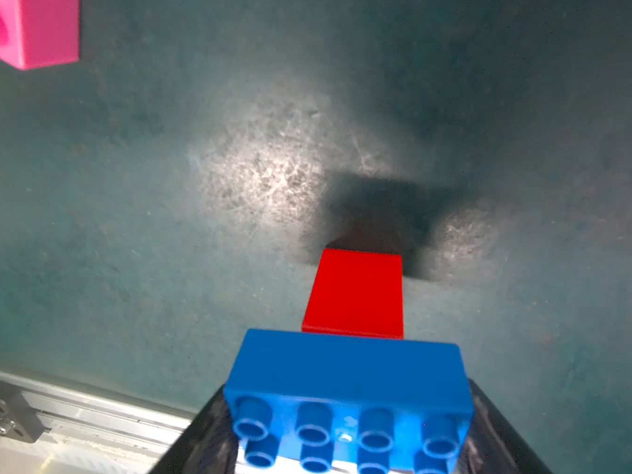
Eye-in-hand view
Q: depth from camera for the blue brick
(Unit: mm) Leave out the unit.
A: 74
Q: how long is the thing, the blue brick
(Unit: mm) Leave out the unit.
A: 56
